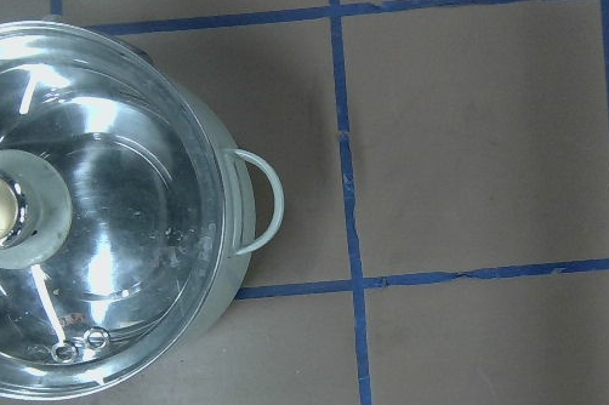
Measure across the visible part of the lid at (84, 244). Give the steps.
Real span: about 23.6 cm
Edge pixels: (84, 30), (84, 392)
Apparent span = 392 - 30 = 362 px
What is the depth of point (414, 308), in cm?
49.7
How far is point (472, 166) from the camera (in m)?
0.492
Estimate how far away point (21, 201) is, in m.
0.304
